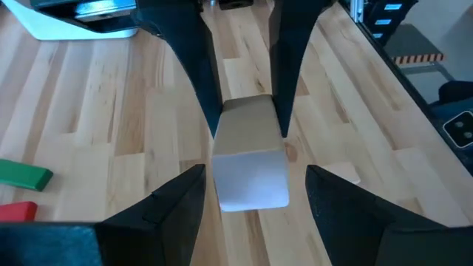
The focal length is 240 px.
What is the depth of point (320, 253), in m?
0.27
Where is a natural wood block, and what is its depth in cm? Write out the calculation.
Pixel: (248, 156)
Endpoints: (212, 156), (284, 150)
Size in pixels = sqrt((284 - 212)**2 + (156 - 150)**2) = 72 px
Actual size ~ 2.7 cm
Distance from the camera = focal length * actual size / size in pixels = 240 * 2.7 / 72 = 9.0 cm
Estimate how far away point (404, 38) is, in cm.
213.5
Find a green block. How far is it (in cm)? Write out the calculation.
Pixel: (26, 176)
Endpoints: (22, 187), (26, 165)
Size in pixels = sqrt((26 - 22)**2 + (187 - 165)**2) = 22 px
Actual size ~ 2.7 cm
Distance from the camera = focal length * actual size / size in pixels = 240 * 2.7 / 22 = 29.5 cm
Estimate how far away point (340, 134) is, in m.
0.36
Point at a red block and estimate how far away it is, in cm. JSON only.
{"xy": [18, 211], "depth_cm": 25.3}
